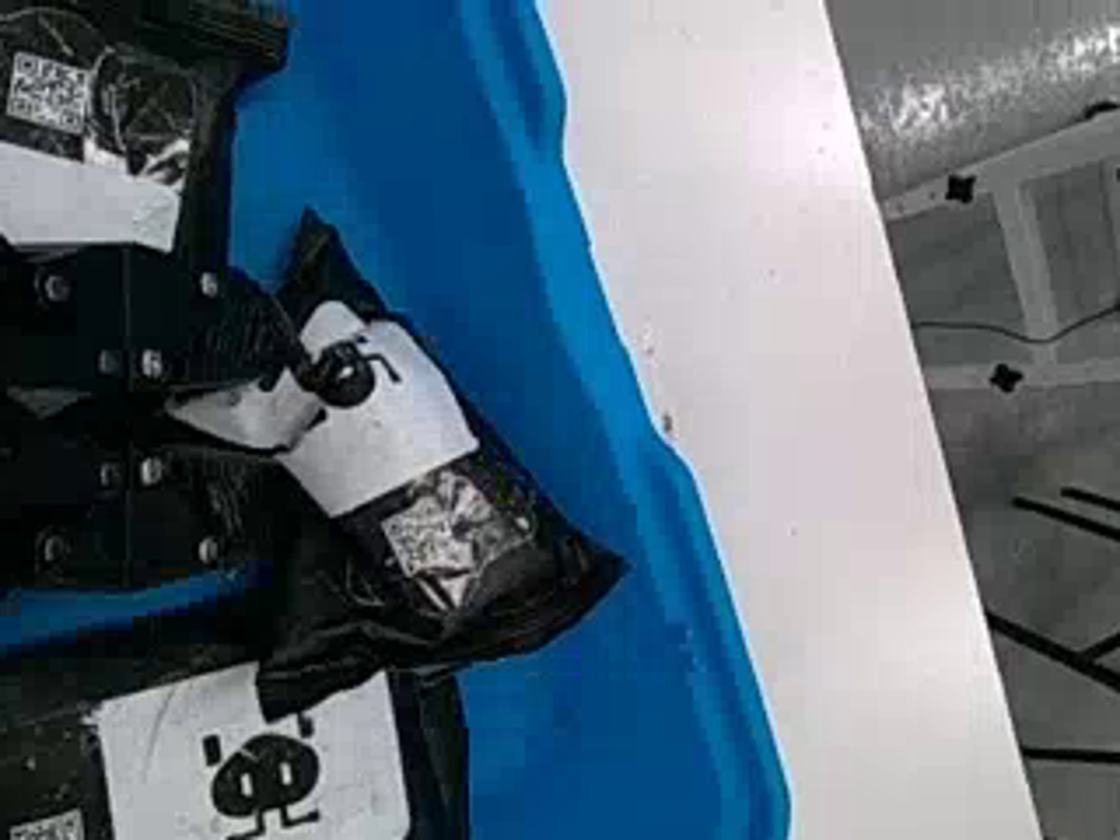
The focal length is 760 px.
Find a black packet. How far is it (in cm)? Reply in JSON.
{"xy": [449, 575], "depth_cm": 17.1}
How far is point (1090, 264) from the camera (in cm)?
169.9
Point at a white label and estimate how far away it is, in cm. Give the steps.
Position in the image: (215, 778)
Opposite edges: (103, 752), (397, 752)
Size in the image = 397 - 103 = 294 px
True size: about 7.0 cm
Distance from the camera = focal length * true size / size in the image = 760 * 7.0 / 294 = 18.1 cm
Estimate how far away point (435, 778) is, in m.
0.210
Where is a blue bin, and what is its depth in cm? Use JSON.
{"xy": [397, 138], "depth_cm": 20.2}
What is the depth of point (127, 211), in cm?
17.0
